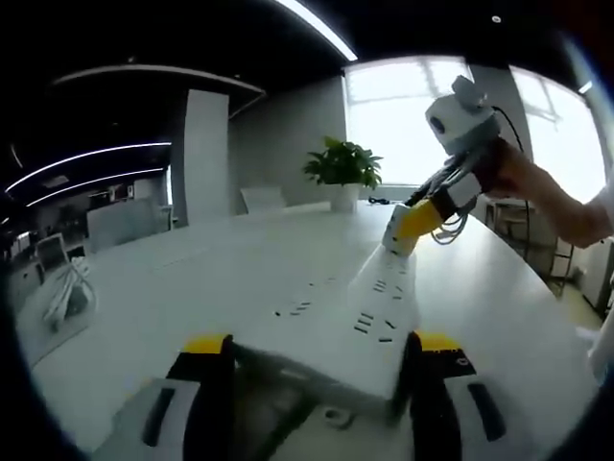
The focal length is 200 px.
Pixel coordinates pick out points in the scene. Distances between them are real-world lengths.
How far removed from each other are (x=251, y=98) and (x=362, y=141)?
1954 millimetres

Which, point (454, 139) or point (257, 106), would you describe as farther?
point (257, 106)

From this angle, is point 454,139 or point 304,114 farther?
point 304,114

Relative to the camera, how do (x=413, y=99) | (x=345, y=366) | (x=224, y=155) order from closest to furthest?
(x=345, y=366)
(x=413, y=99)
(x=224, y=155)

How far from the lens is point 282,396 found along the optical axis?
6.4cm

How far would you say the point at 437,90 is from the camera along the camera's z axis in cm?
158.2

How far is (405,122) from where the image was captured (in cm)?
195.4

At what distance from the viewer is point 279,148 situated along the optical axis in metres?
2.822

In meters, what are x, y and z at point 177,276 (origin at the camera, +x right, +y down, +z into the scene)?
(-0.185, 0.047, 0.225)

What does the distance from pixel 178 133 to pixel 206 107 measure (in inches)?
21.15

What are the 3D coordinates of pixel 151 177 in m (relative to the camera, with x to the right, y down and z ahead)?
(-3.818, -1.486, 3.390)

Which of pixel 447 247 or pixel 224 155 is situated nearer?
pixel 447 247

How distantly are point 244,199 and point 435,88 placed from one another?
248.4 cm

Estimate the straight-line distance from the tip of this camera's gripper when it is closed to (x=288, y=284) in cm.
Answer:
8.5

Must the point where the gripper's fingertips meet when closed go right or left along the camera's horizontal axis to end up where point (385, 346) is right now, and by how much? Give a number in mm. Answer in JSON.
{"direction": "right", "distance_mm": 35}

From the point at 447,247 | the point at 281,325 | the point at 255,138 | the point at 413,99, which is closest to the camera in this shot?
the point at 281,325

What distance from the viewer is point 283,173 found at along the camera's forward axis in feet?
9.472

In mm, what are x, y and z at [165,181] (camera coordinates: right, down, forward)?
(-3584, -1438, 3726)

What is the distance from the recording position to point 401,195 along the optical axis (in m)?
2.223

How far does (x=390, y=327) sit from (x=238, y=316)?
0.116 meters

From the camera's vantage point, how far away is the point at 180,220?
2.387 m

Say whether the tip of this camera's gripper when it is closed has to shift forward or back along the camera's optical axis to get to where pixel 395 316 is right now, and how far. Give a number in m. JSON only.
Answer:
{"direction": "back", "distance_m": 0.022}

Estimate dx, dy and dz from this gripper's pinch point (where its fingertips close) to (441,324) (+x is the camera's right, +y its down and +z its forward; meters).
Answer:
(0.103, 0.016, 0.005)

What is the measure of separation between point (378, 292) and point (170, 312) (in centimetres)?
17.7

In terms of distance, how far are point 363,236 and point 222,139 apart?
2.903 metres

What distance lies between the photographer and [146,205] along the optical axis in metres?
0.821

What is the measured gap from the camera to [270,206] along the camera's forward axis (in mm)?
1571
